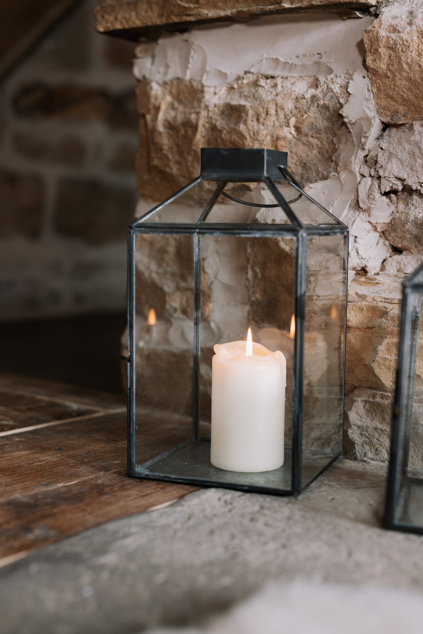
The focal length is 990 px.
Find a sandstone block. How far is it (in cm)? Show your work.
Pixel: (234, 126)
Opposite edges: (141, 136), (340, 116)
Apparent size = sqrt((340 - 141)^2 + (136 - 116)^2) = 200 px
Actual size ≈ 21.1 cm
Depth = focal length * actual size / apparent size = 990 * 21.1 / 200 = 104.4 cm
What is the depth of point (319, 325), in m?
0.94
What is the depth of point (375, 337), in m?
0.96
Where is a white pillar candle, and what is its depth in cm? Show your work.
Pixel: (247, 407)
Opposite edges: (247, 471), (248, 333)
Apparent size = sqrt((248 - 247)^2 + (471 - 333)^2) = 138 px
Actual size ≈ 12.6 cm
Depth = focal length * actual size / apparent size = 990 * 12.6 / 138 = 90.4 cm
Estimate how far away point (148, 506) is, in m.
0.84
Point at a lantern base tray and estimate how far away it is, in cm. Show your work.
Pixel: (207, 474)
Opposite edges: (138, 466), (319, 474)
Apparent size = sqrt((319 - 138)^2 + (474 - 466)^2) = 181 px
Actual size ≈ 16.7 cm
Depth = focal length * actual size / apparent size = 990 * 16.7 / 181 = 91.3 cm
